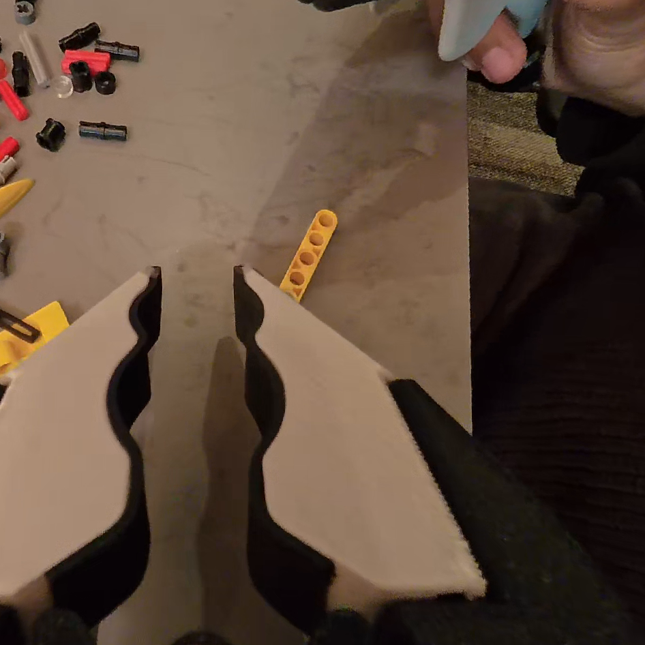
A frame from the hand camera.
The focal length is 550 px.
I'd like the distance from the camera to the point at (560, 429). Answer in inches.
9.9 in
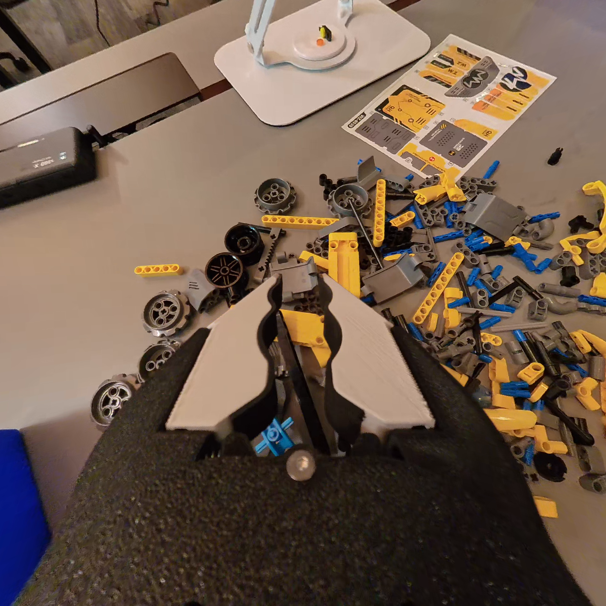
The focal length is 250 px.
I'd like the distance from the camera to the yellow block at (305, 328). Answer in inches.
7.4 in
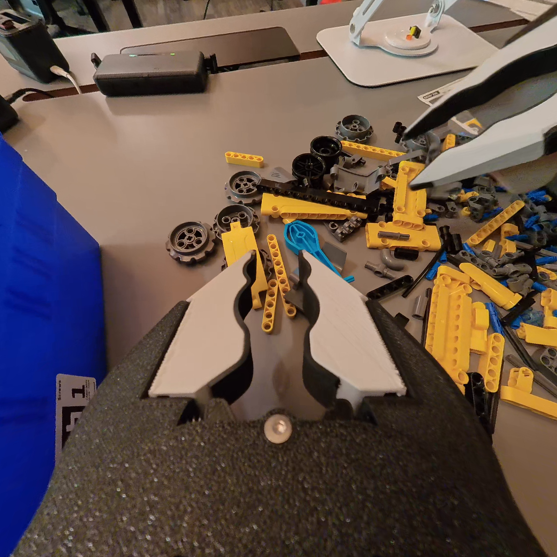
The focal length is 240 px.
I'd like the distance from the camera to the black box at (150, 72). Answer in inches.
11.2 in
